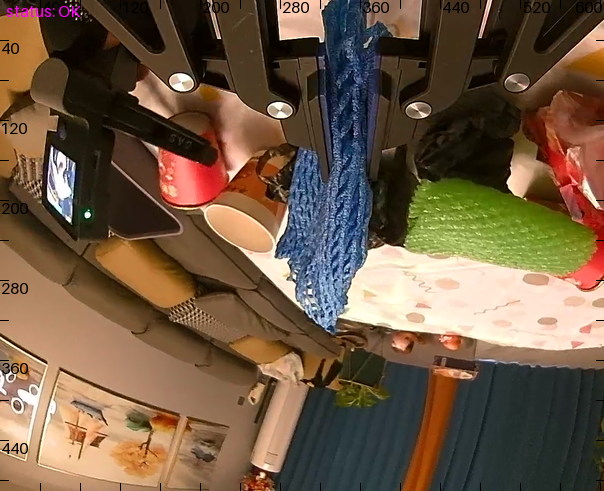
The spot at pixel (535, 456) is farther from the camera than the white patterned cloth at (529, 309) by 1.49m.
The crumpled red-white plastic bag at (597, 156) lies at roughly 0.10m from the camera.
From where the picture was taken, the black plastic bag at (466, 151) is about 0.13m away.
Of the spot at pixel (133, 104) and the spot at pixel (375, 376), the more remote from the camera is the spot at pixel (375, 376).
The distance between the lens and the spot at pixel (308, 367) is 2.75m.
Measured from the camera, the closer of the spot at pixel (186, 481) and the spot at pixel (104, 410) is the spot at pixel (104, 410).
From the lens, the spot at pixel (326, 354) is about 2.57m away.
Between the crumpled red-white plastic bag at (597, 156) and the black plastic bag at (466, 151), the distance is 0.07m.
